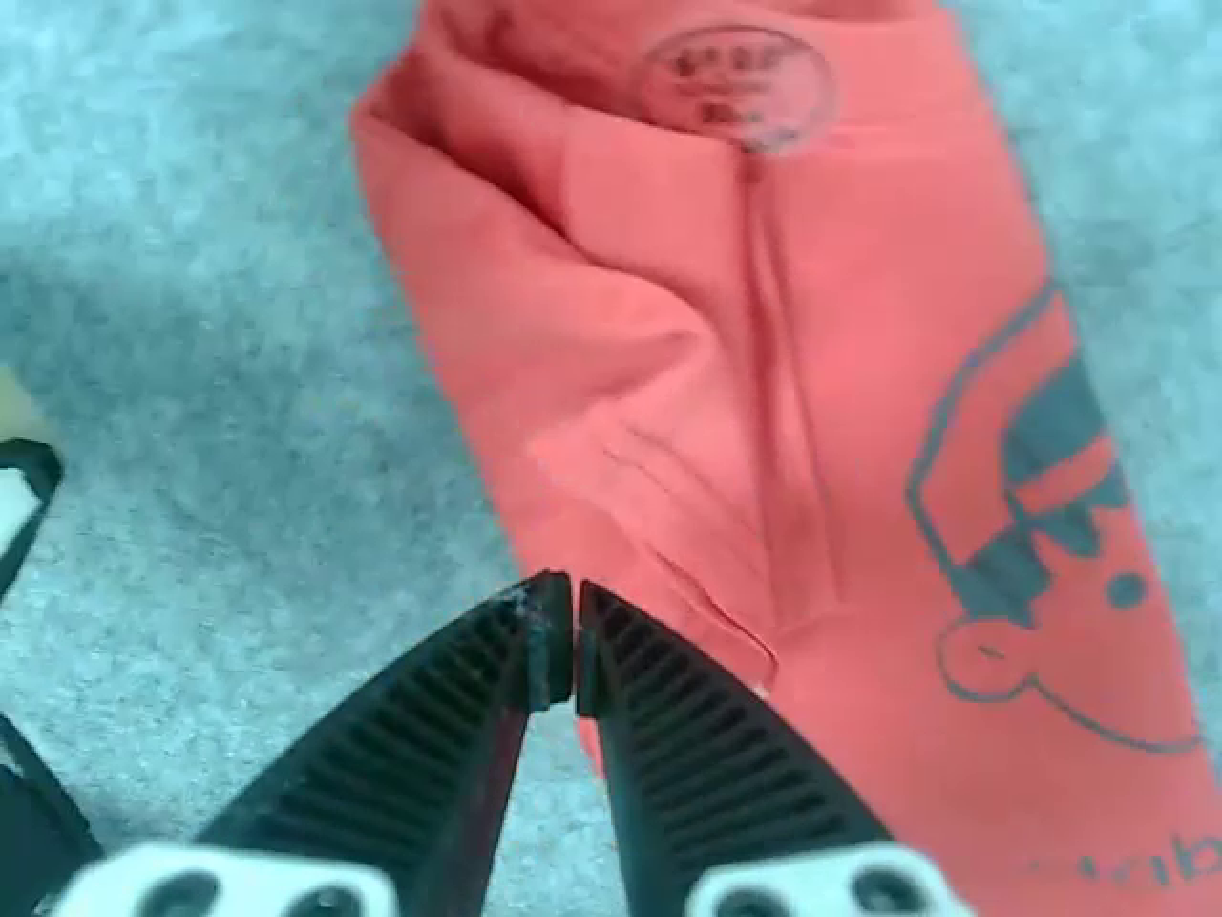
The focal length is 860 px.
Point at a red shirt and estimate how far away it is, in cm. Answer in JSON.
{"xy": [764, 383], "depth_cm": 17.8}
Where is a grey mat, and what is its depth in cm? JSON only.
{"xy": [193, 287], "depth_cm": 18.0}
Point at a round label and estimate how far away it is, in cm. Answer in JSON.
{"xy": [736, 81], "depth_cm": 16.1}
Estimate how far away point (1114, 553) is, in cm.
20.4
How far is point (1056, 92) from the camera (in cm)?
16.7
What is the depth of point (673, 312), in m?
0.162
